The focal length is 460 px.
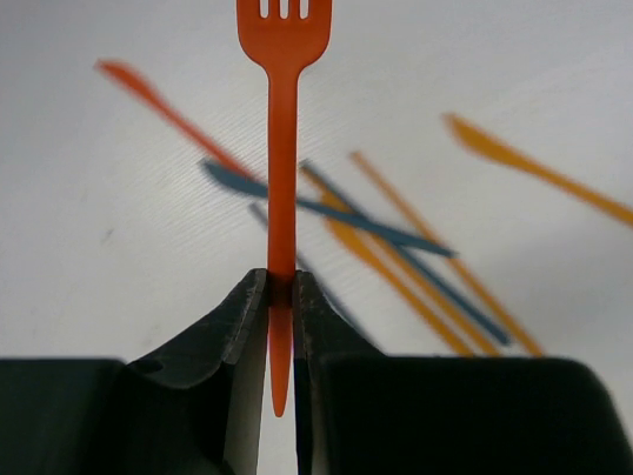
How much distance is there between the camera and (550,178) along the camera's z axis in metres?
0.314

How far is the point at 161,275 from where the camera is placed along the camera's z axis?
1.159 feet

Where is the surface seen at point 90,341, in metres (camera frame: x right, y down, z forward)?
(-0.183, 0.084, 0.364)

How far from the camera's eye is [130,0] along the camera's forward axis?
1.136ft

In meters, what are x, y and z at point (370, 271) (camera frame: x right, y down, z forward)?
(0.038, 0.024, 0.333)

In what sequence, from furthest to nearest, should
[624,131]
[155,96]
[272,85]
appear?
[155,96] > [624,131] > [272,85]

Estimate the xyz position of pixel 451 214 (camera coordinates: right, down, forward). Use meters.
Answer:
(0.094, -0.016, 0.324)

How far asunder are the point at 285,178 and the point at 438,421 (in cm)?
9.9

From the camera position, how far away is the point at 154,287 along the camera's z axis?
0.354 meters

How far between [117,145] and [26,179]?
86 mm

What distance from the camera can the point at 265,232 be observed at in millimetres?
341

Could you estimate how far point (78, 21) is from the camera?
0.353 metres

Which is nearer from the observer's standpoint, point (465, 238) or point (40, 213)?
point (465, 238)

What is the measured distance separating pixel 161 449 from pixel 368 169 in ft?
0.966

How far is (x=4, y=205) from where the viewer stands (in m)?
0.368

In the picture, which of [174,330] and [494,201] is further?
[174,330]

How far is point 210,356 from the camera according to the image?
0.080 metres

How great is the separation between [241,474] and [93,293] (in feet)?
1.044

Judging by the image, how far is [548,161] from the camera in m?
0.314

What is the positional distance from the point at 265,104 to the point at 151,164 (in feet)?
0.329

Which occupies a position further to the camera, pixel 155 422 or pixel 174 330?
pixel 174 330

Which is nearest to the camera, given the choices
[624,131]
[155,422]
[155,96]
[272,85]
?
[155,422]

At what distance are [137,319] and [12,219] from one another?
13.7 cm
